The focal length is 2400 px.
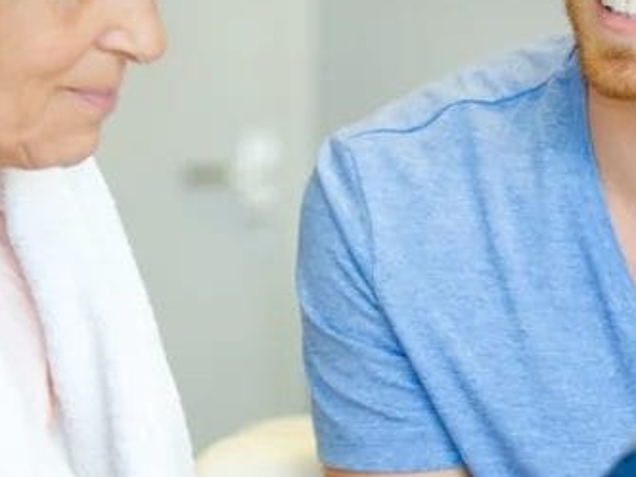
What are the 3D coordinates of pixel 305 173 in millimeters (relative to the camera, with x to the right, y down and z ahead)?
(-21, -109, 4022)

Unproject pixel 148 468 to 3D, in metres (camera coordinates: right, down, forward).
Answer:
(-0.11, 0.14, 1.52)

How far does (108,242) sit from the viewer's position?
5.03ft

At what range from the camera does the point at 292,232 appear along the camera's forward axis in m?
4.05

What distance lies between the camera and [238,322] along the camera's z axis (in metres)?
4.04

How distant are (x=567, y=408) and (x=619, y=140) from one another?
215 millimetres

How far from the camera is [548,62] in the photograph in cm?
187

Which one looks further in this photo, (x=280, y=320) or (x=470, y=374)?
(x=280, y=320)

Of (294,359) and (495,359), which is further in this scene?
(294,359)

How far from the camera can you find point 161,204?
4.01 metres

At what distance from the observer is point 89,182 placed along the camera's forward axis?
155 centimetres

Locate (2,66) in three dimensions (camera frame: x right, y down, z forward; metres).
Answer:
(-0.17, -0.10, 1.34)

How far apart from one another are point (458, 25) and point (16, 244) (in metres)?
2.73

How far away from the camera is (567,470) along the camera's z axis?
1.71 metres

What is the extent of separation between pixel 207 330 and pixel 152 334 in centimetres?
250

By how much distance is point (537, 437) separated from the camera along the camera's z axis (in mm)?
1715

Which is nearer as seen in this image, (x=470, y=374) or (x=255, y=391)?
(x=470, y=374)

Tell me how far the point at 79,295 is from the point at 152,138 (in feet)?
8.18

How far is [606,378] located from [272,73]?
234 centimetres

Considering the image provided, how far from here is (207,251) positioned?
4031 millimetres

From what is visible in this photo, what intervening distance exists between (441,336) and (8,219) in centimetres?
37
